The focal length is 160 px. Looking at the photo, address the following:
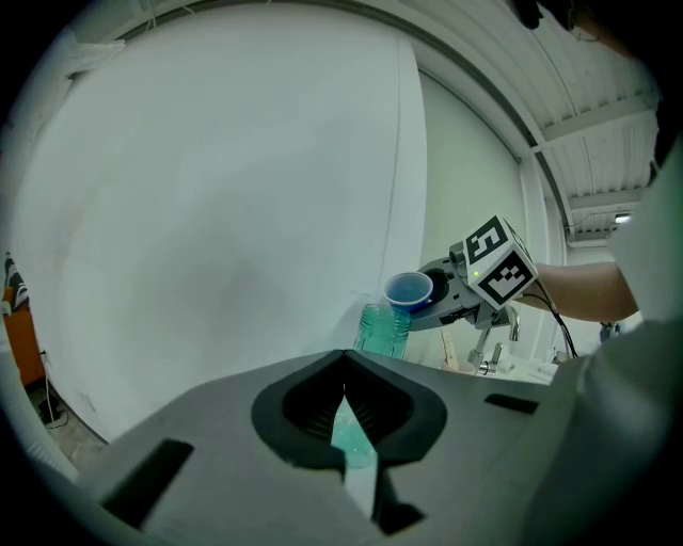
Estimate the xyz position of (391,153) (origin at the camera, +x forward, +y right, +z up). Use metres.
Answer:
(0.321, 0.115, 0.280)

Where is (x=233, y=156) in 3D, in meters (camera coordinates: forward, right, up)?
(0.235, -0.210, 0.223)

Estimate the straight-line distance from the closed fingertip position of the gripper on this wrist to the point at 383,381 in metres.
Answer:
0.048

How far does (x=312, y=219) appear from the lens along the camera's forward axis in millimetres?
279

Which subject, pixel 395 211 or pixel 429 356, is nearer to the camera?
pixel 395 211

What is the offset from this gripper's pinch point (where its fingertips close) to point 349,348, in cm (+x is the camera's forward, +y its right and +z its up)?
(19.0, 0.6, -9.9)

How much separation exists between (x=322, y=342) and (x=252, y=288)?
16.1 cm

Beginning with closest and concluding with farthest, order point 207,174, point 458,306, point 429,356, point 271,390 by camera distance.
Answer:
point 271,390
point 458,306
point 207,174
point 429,356

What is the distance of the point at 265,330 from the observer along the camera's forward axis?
0.853 feet

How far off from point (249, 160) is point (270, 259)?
0.653 feet

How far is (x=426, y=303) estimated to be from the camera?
0.682 ft

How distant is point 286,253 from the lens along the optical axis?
0.881 feet

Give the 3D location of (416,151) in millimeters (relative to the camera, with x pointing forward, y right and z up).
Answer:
(342, 195, 314)

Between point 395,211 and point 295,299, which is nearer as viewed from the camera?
point 295,299

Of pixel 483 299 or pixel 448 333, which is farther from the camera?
pixel 448 333

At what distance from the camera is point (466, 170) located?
61.5cm

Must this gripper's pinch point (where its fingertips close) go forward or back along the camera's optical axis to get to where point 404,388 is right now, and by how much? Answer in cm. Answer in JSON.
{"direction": "back", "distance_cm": 5.6}

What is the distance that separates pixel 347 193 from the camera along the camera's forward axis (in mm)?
295

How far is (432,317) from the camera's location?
0.630ft

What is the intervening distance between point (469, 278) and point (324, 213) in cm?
24.5

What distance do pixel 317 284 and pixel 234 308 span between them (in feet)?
0.506

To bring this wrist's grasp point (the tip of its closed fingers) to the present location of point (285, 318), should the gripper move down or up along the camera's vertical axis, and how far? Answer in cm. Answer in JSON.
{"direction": "down", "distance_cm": 3.0}

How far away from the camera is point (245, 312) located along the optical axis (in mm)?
251

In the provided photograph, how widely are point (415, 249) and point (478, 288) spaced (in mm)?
212

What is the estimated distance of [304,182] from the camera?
273 millimetres

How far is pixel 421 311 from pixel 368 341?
89 mm

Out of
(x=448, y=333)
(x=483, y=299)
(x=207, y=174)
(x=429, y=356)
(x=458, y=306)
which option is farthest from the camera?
(x=429, y=356)
